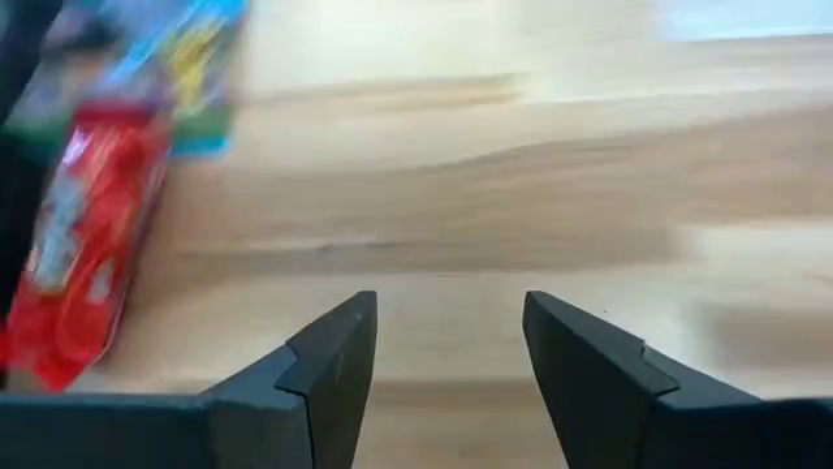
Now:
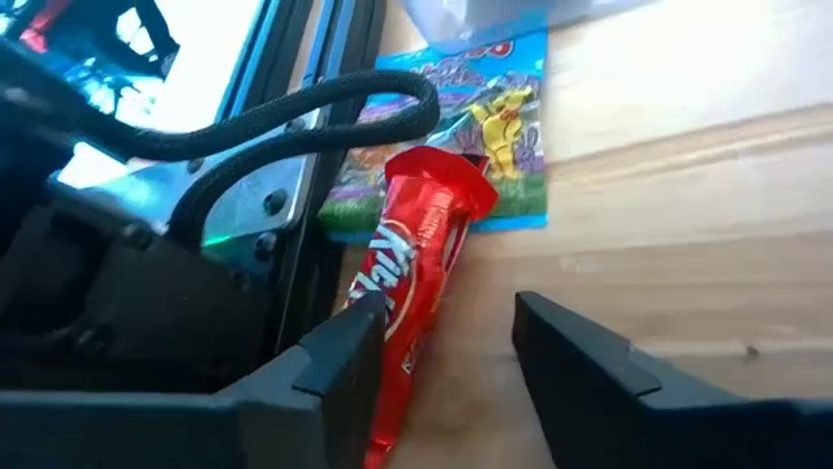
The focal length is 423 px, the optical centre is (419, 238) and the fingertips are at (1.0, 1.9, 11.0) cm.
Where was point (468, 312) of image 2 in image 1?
[166, 220]
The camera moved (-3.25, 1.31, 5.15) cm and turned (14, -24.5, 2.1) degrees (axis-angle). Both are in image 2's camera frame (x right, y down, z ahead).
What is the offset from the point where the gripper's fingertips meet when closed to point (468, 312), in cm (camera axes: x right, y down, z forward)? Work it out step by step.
Match in image 1: (166, 220)
Lens distortion: small
With the camera's turn undone = (166, 220) rotated by (-14, 24.5, -2.1) degrees = (371, 326)
Shift in x = 371 − 468 = -97 px
Pixels from centre = 371 − 419 = -48 px
Depth = (focal length × move right − pixels from centre × move ahead) ÷ shift = (423 × (-3.25) − (-48) × 5.15) ÷ (-97) = (-1374.75 − (-247.2)) ÷ (-97) = -1127.55 ÷ (-97) = 11.6 cm
Right of the camera = (x − centre x) × depth ÷ focal length = (468 − 419) × 11.6 ÷ 423 = 1.3 cm
Down from the camera = (y − centre y) × depth ÷ focal length = (312 − 238) × 11.6 ÷ 423 = 2.0 cm
Offset = (right, down, depth) − fingertips = (1.3, 2.0, 11.6) − (1.0, 1.9, 11.0) = (0.3, 0.1, 0.6) cm
Would the fingertips close on that exact spot? yes
